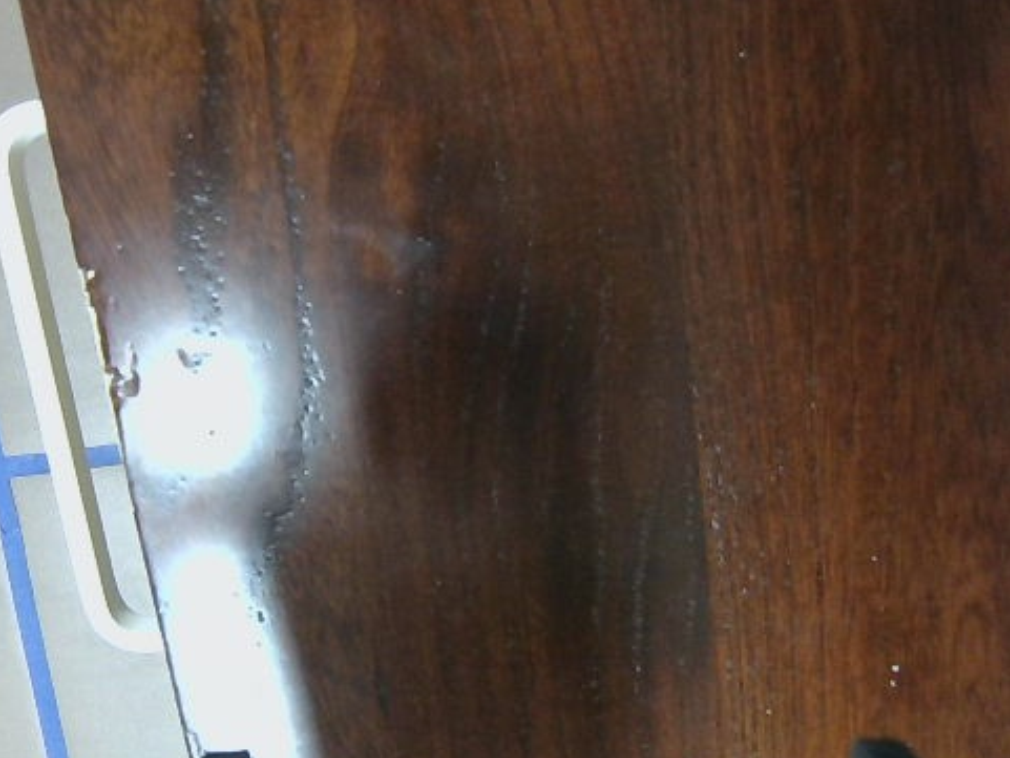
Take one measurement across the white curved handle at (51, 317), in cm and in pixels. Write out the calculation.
True size ≈ 16.3 cm
Edge pixels: (5, 112), (125, 647)
Size in the image = sqrt((125 - 5)^2 + (647 - 112)^2) = 548 px
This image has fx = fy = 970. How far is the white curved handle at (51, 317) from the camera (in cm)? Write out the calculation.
Depth = focal length * true size / size in the image = 970 * 16.3 / 548 = 28.9 cm
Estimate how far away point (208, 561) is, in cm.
25.3
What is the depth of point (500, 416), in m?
0.25
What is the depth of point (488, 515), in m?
0.26
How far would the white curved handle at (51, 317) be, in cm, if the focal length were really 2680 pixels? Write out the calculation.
Depth = focal length * true size / size in the image = 2680 * 16.3 / 548 = 79.7 cm
